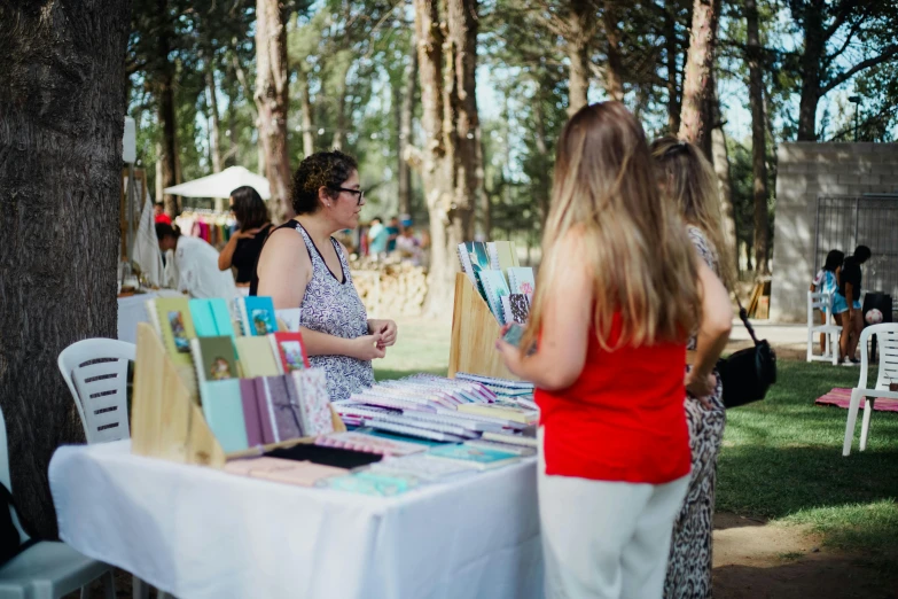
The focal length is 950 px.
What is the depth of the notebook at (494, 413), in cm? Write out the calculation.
Edge pixels: (457, 405), (537, 420)
Real size ≈ 27.3 cm
Apparent size = √((537 - 457)² + (420 - 405)²) = 81 px
Depth = focal length × real size / apparent size = 950 × 27.3 / 81 = 320.2 cm
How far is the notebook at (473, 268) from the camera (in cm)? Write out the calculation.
Edge pixels: (472, 241), (485, 302)
Real size ≈ 26.6 cm
Apparent size = √((485 - 472)² + (302 - 241)²) = 62 px
Depth = focal length × real size / apparent size = 950 × 26.6 / 62 = 407.6 cm
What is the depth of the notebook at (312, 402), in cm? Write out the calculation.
Edge pixels: (303, 369), (316, 436)
Real size ≈ 20.2 cm
Apparent size = √((316 - 303)² + (436 - 369)²) = 68 px
Depth = focal length × real size / apparent size = 950 × 20.2 / 68 = 282.2 cm
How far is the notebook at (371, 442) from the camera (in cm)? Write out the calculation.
Edge pixels: (322, 436), (422, 451)
Real size ≈ 28.9 cm
Apparent size = √((422 - 322)² + (451 - 436)²) = 101 px
Depth = focal length × real size / apparent size = 950 × 28.9 / 101 = 271.8 cm
